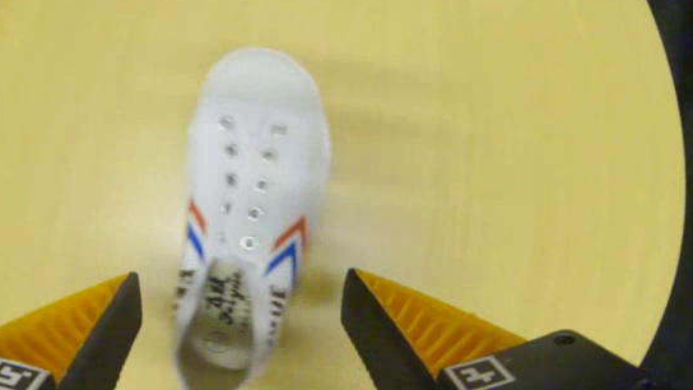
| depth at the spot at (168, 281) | 0.248 m |
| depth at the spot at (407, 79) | 0.300 m |
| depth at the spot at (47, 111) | 0.237 m |
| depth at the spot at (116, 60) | 0.250 m |
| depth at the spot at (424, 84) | 0.304 m |
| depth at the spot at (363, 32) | 0.293 m |
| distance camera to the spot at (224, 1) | 0.269 m |
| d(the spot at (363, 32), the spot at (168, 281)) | 0.250 m |
